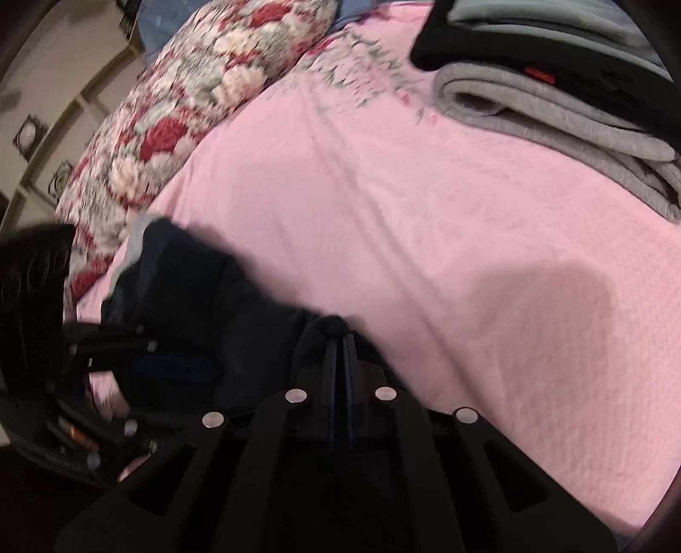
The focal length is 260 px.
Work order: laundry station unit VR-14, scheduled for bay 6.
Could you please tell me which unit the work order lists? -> VR-14
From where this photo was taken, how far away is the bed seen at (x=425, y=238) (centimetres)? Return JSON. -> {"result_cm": 14.1}
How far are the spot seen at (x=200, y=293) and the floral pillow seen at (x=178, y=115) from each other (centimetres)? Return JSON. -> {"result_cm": 30.6}
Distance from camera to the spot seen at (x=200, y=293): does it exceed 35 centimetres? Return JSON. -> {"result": false}
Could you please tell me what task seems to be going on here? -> Folding clothes
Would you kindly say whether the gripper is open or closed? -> Closed
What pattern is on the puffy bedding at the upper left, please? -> Red and cream flowers
